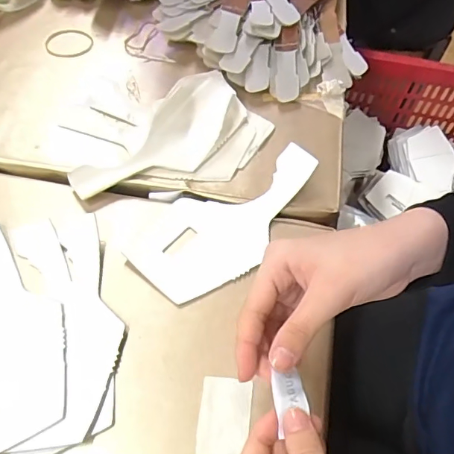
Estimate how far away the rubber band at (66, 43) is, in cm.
51.6
